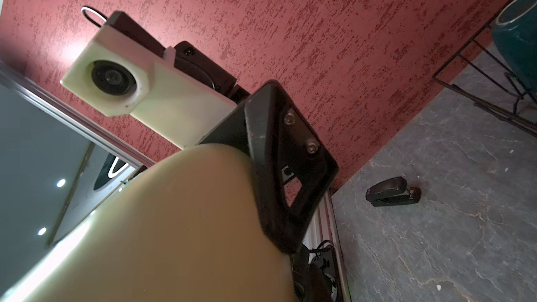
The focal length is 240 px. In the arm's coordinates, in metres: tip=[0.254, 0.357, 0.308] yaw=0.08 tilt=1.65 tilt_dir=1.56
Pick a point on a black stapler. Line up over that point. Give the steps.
Black stapler: at (391, 193)
Spot straight below the gripper: (286, 278)
Error right in the picture ≈ 0.007 m
Error up in the picture ≈ 0.320 m
Picture right, in the arm's axes = (cos(yaw), sin(yaw)) = (cos(0.08), sin(0.08)) = (0.997, 0.080)
Picture up, in the arm's axes = (-sin(yaw), cos(yaw)) = (-0.080, 0.997)
Move = error right × picture right + error up × picture up = 0.007 × (0.997, 0.080) + 0.320 × (-0.080, 0.997) = (-0.019, 0.320) m
New position = tip + move = (0.254, 0.357) + (-0.019, 0.320) = (0.235, 0.677) m
Distance to move = √((-0.019)² + 0.320²) = 0.321 m
Lined up to begin with (within 0.02 m)? 0.321 ≥ 0.02, so no
